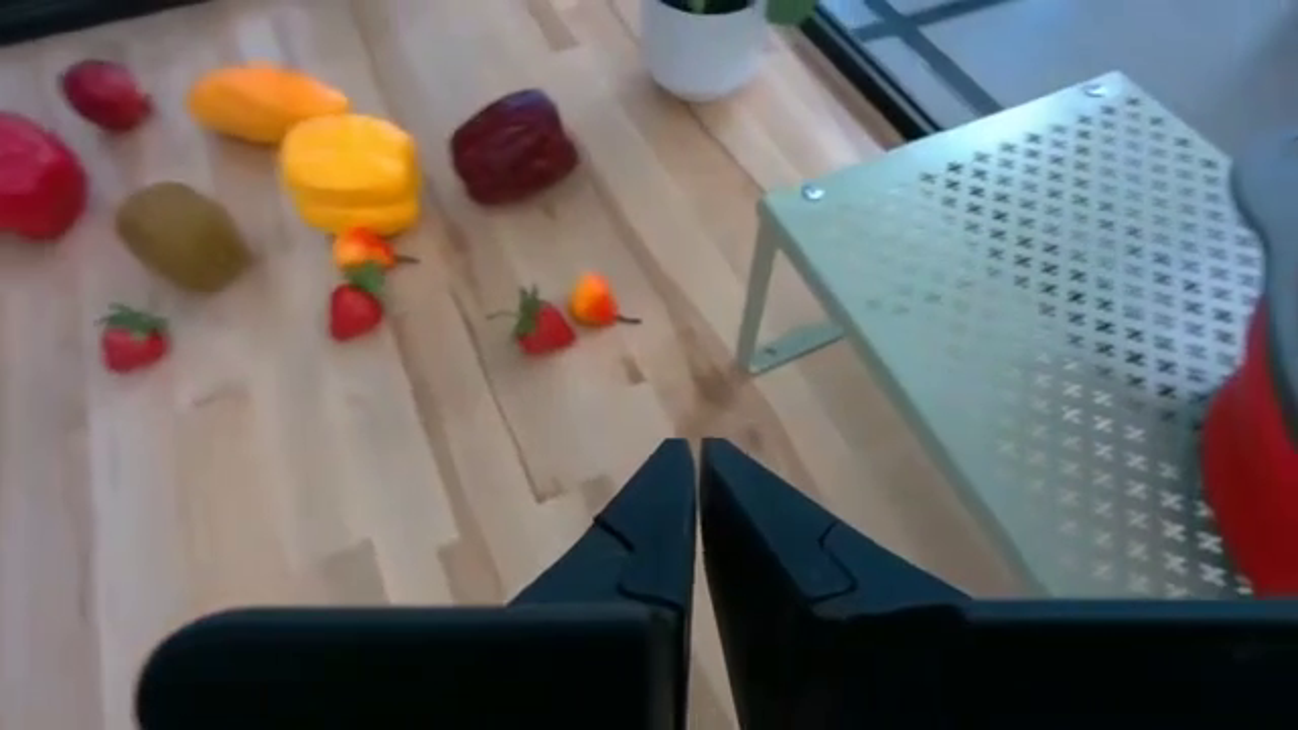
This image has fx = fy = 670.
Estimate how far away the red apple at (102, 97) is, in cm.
49.5
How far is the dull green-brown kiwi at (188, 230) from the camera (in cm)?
40.3
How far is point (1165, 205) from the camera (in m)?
0.296
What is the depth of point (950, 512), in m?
0.362
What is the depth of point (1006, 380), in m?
0.249
